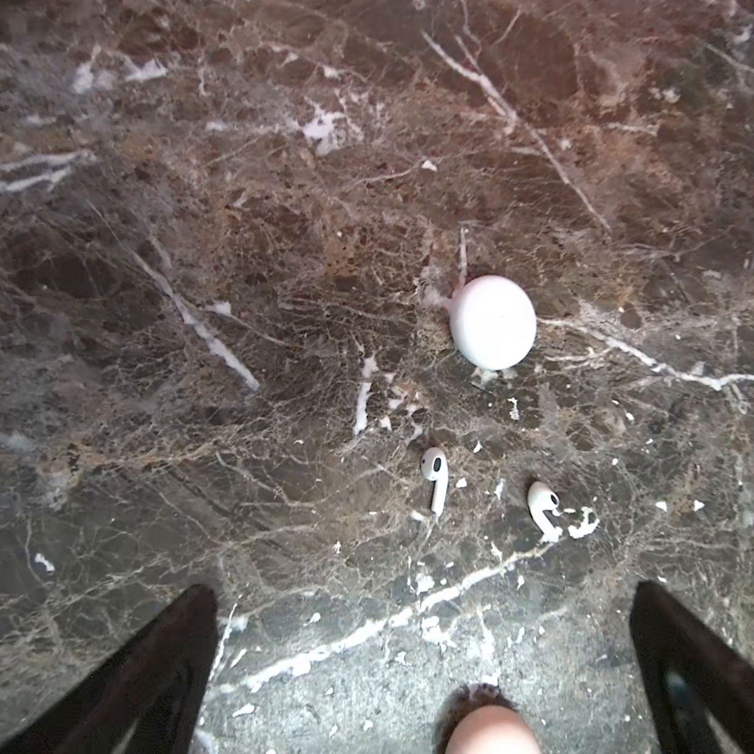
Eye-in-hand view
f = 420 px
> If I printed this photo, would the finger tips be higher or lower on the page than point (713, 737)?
higher
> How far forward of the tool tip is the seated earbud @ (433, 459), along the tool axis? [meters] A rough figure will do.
0.12
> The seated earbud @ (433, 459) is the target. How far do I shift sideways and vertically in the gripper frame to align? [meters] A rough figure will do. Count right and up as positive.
[0.01, -0.06]
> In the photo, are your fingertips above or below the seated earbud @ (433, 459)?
below
